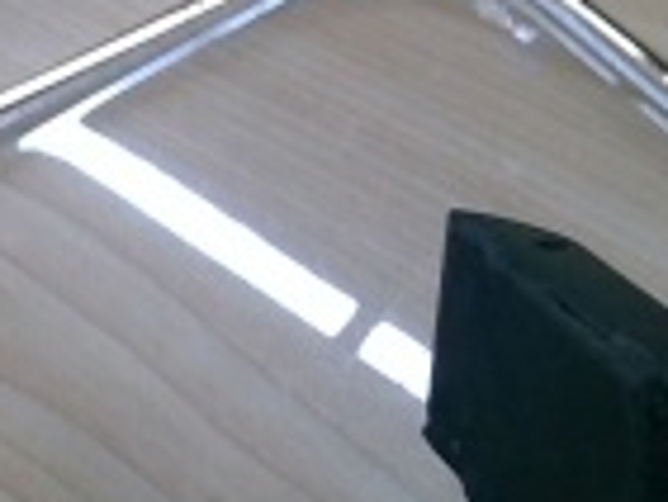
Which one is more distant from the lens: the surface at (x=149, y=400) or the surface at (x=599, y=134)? the surface at (x=599, y=134)
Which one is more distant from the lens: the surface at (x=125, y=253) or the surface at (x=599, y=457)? the surface at (x=125, y=253)
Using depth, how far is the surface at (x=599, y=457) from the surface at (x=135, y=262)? approximately 118 millimeters
